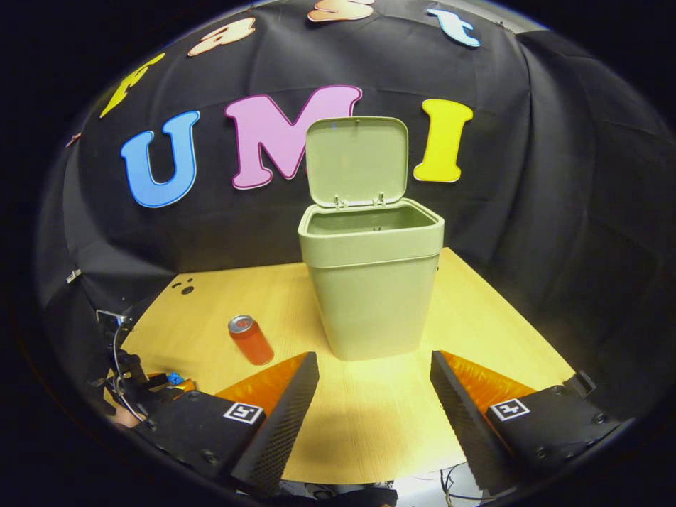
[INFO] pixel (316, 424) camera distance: 26 cm
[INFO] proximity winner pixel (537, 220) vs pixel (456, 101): Pixel (456, 101)
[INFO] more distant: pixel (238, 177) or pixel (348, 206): Pixel (238, 177)
